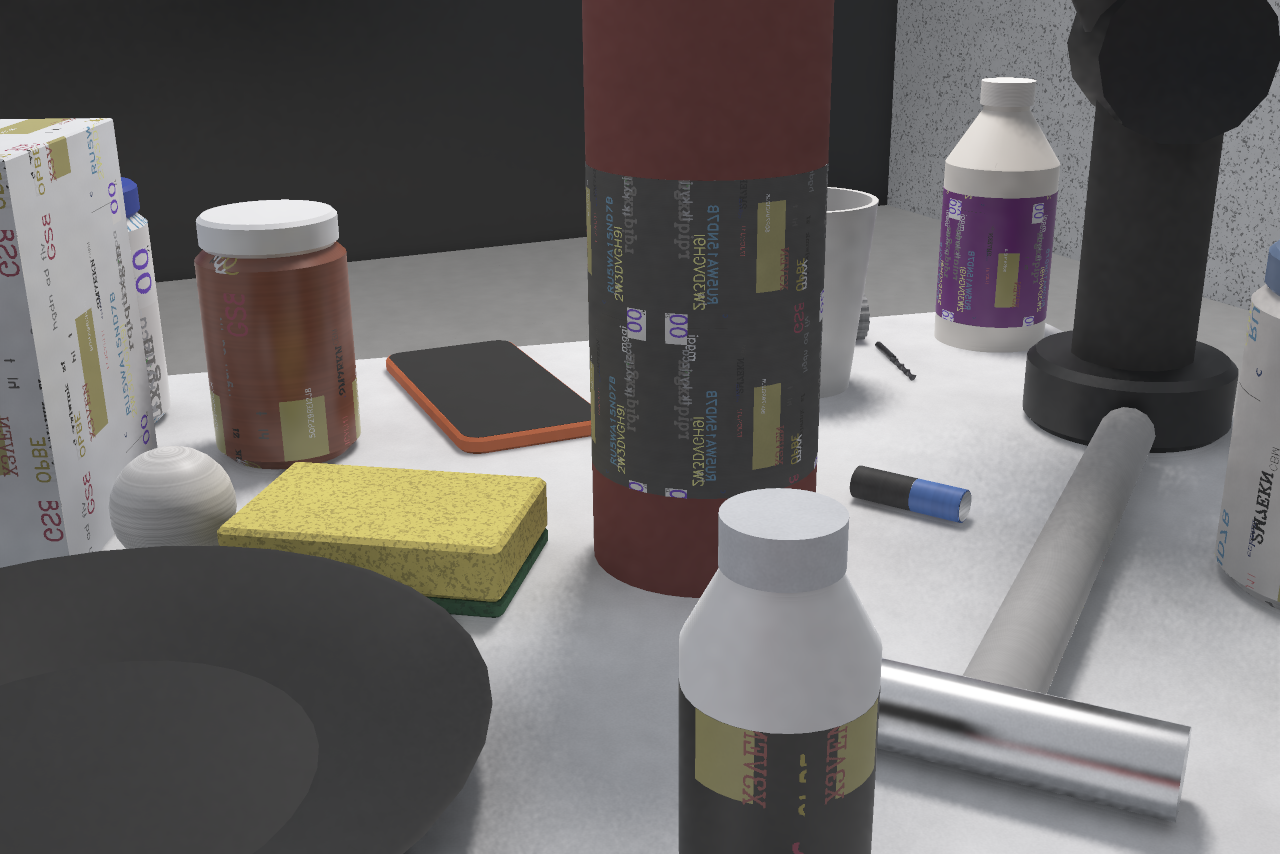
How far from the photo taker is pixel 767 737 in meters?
0.313

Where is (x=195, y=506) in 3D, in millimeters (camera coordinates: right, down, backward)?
(-167, 30, -522)

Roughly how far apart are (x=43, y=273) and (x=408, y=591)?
0.182 metres

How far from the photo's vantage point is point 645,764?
413 millimetres

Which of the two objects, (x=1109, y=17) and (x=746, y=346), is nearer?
(x=746, y=346)

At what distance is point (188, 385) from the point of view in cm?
76.1

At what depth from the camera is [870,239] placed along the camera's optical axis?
0.712 m

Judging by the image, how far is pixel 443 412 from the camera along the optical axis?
689 mm

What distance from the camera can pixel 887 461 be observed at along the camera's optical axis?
2.113 ft

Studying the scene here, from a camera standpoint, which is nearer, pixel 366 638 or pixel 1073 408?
pixel 366 638

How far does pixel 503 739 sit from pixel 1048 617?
0.179 metres

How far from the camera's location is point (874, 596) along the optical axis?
20.28 inches

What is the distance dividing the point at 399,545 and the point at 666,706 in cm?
11.9

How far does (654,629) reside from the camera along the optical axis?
0.493 m

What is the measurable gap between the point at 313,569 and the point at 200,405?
26.9cm

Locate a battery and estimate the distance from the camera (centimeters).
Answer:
(911, 493), 58.1 centimeters

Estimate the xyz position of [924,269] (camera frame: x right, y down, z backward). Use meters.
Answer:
(0.829, -0.459, -4.040)

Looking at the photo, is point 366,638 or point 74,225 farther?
point 74,225
